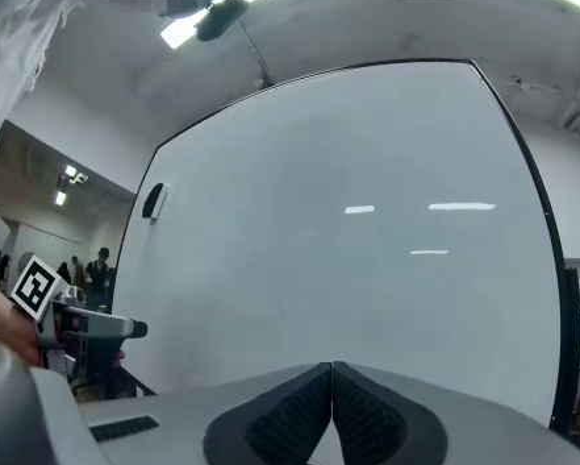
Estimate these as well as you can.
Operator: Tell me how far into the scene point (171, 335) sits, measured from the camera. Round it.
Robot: about 16 in
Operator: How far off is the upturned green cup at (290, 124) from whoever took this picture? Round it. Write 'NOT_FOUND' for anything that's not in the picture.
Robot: NOT_FOUND
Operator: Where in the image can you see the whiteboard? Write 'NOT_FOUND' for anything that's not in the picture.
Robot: (343, 221)
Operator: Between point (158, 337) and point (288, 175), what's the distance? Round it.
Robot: about 19 in
